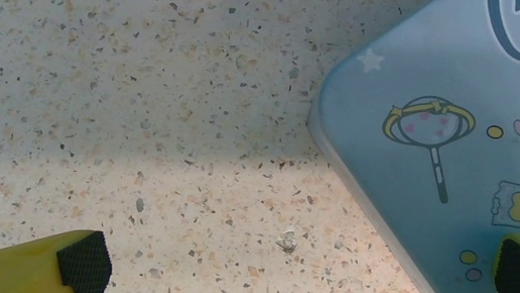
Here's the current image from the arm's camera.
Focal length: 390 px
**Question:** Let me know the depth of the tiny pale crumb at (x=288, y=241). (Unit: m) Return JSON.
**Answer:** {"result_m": 0.164}

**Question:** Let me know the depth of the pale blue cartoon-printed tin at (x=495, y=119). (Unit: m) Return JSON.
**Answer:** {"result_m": 0.101}

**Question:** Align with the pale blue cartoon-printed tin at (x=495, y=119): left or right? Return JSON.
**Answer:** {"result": "right"}

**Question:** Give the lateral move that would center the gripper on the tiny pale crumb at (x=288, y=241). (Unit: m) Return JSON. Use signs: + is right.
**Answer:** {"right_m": -0.004}

